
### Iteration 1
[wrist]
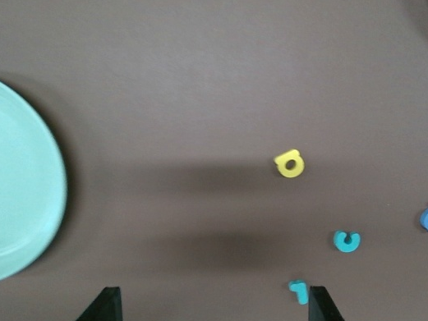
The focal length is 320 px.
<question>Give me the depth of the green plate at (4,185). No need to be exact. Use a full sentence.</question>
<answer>Seen from the camera, the green plate at (4,185) lies at a depth of 31 centimeters.</answer>
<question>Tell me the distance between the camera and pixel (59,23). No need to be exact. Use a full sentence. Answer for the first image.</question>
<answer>Seen from the camera, pixel (59,23) lies at a depth of 29 centimeters.</answer>

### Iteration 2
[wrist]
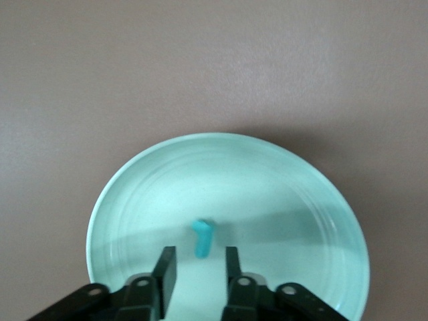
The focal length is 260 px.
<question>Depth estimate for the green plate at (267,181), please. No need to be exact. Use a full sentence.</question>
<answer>The distance from the camera to the green plate at (267,181) comes out to 18 centimeters.</answer>

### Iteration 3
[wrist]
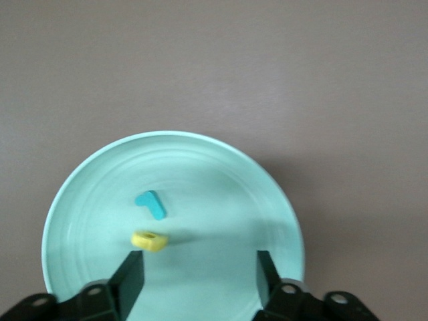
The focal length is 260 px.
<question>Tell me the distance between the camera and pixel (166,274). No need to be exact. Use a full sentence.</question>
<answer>The depth of pixel (166,274) is 21 centimeters.</answer>
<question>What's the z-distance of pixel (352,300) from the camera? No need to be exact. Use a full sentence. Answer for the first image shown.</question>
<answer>Pixel (352,300) has a depth from the camera of 33 centimeters.</answer>
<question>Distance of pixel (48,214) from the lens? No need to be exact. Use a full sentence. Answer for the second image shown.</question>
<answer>The photo places pixel (48,214) at a depth of 22 centimeters.</answer>
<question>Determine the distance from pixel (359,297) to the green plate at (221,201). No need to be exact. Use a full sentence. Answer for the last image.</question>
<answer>Pixel (359,297) and the green plate at (221,201) are 14 centimeters apart.</answer>
